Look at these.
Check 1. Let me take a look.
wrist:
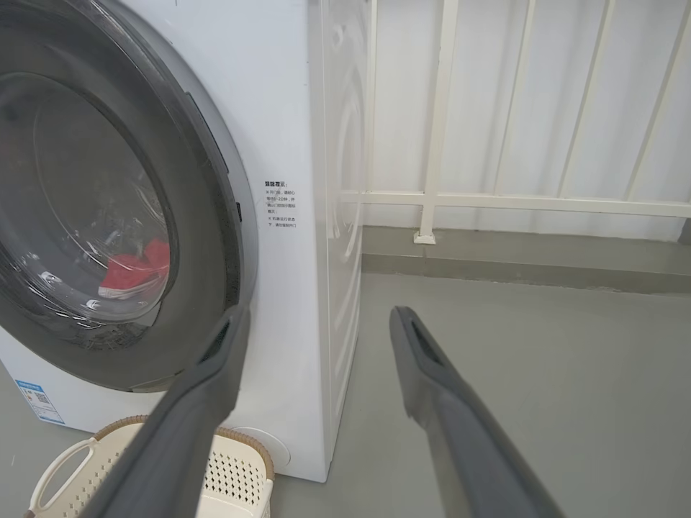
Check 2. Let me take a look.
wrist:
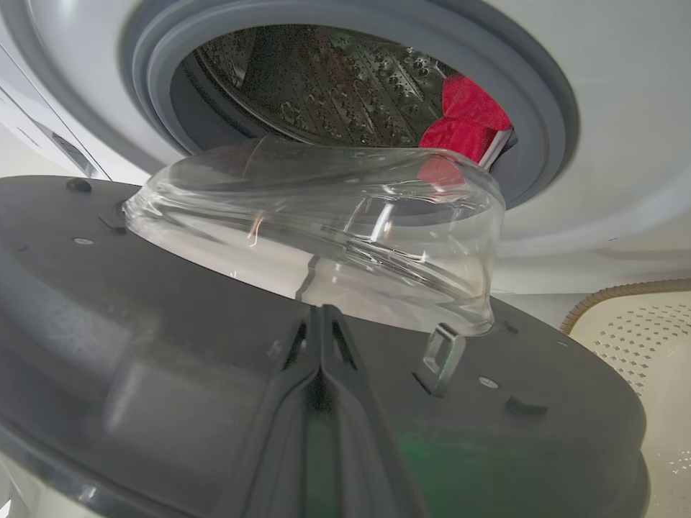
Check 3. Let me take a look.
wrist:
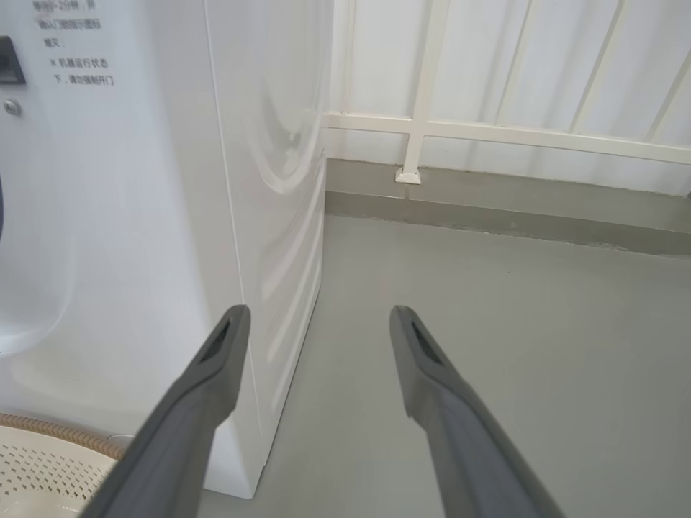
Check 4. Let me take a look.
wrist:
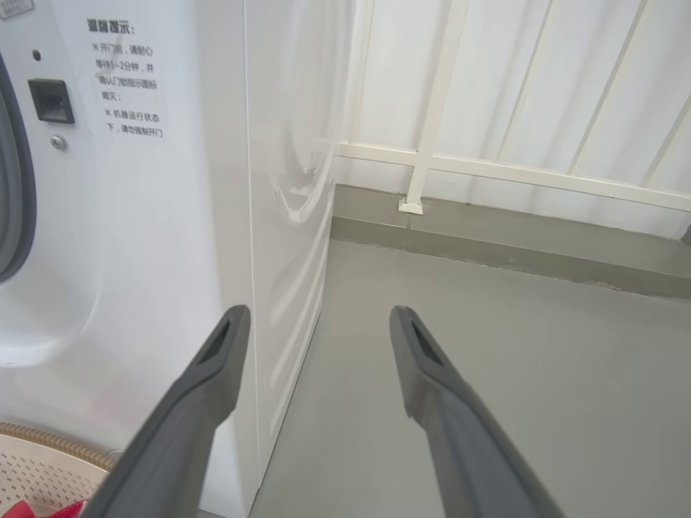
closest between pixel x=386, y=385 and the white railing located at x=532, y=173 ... pixel x=386, y=385
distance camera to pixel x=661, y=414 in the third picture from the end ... 15.9 inches
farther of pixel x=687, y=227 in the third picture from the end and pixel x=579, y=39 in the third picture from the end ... pixel x=687, y=227 in the third picture from the end
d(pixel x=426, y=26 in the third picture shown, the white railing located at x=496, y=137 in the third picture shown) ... 12.3 inches
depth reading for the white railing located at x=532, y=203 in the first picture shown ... 44.2 inches
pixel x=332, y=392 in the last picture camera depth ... 22.4 inches
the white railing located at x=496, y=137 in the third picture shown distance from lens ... 36.0 inches
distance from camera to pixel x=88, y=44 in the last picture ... 5.2 inches
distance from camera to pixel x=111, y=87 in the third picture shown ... 5.2 inches
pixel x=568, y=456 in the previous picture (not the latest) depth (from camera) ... 19.0 inches
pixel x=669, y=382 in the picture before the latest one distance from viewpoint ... 23.1 inches
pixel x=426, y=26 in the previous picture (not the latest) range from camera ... 32.3 inches
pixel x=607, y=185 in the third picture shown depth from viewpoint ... 41.7 inches
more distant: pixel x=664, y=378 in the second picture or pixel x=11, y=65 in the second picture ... pixel x=664, y=378 in the second picture
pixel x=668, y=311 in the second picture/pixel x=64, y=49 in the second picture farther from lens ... pixel x=668, y=311 in the second picture
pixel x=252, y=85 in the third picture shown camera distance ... 8.7 inches
